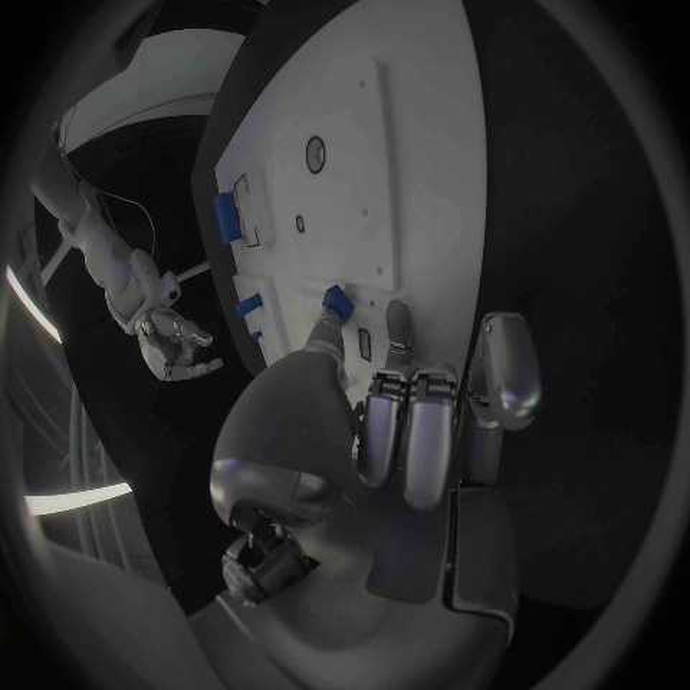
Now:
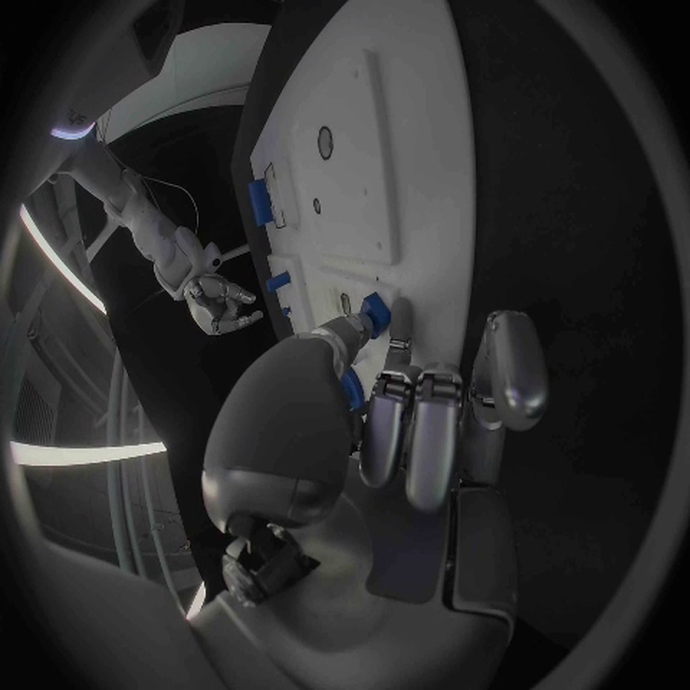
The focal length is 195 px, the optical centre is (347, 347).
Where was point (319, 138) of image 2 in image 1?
[308, 150]
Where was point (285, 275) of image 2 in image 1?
[255, 298]
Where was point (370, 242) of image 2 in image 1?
[367, 265]
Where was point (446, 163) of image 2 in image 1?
[456, 189]
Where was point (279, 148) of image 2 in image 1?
[252, 159]
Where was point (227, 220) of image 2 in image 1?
[185, 238]
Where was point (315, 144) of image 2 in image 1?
[302, 156]
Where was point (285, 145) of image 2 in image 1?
[260, 156]
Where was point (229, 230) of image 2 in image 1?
[184, 248]
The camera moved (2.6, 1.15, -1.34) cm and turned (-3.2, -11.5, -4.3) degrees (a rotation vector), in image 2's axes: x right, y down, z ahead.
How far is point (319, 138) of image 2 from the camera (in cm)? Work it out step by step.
Same point in image 1: (308, 150)
Lens distortion: too large to triangulate
Estimated depth ≈ 12.6 cm
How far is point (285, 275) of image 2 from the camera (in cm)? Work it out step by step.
Same point in image 1: (255, 298)
Lens distortion: too large to triangulate
Estimated depth ≈ 28.4 cm
